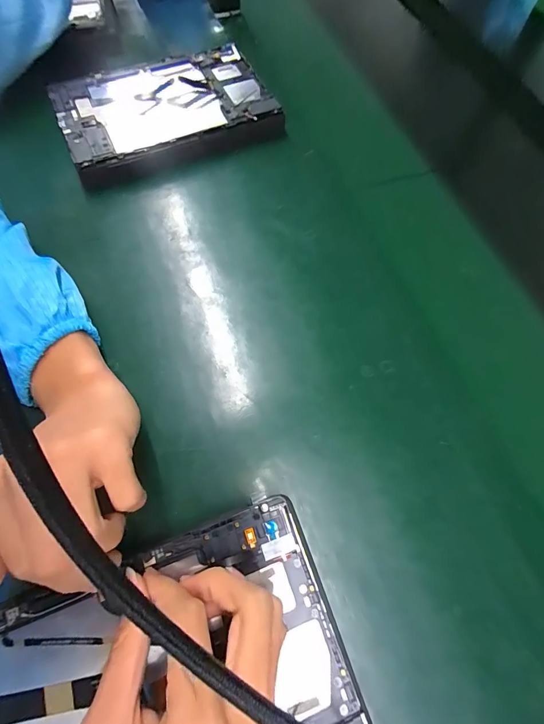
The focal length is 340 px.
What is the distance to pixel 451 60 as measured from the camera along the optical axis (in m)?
1.082

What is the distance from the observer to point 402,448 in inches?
11.24

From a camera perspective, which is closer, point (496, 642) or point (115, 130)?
point (496, 642)

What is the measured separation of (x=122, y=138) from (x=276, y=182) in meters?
0.192

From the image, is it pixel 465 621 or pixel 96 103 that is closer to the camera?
pixel 465 621

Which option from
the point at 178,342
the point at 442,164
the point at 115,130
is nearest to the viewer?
the point at 178,342

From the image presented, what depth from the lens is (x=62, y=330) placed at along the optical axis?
26.2cm

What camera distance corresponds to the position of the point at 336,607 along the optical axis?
0.243 m

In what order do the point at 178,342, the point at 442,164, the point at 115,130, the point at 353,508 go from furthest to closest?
1. the point at 442,164
2. the point at 115,130
3. the point at 178,342
4. the point at 353,508

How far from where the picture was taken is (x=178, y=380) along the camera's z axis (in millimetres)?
301

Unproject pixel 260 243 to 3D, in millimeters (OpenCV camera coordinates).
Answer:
(-12, -124, 363)

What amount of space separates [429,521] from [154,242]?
0.361m

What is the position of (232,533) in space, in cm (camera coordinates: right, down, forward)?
(-2.7, 11.8, 23.7)

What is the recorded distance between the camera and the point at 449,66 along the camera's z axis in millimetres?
1094

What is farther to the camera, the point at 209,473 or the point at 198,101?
the point at 198,101

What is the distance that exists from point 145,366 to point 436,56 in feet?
4.579

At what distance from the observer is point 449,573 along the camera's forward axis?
25.5 cm

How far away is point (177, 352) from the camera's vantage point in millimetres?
314

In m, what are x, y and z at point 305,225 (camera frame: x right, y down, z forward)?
(0.037, -0.150, 0.377)

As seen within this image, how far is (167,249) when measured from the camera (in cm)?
35.9

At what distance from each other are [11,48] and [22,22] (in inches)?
1.35

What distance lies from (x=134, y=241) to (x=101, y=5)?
0.436 meters

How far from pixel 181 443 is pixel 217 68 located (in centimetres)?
47.7
